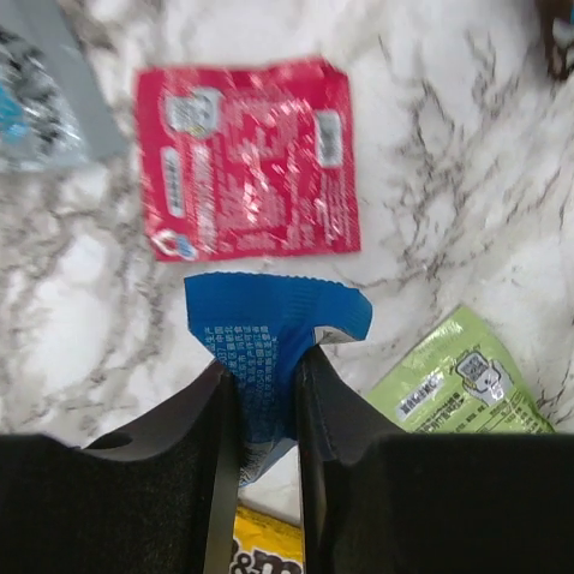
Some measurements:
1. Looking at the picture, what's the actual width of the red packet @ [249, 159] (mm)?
100
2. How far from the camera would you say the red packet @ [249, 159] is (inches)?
8.3
